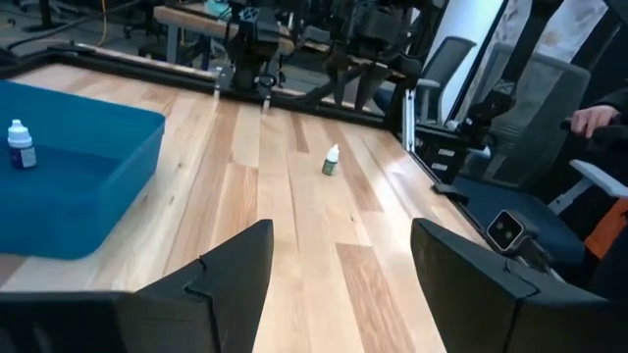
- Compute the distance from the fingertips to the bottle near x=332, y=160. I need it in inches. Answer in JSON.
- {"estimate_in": 15.1}
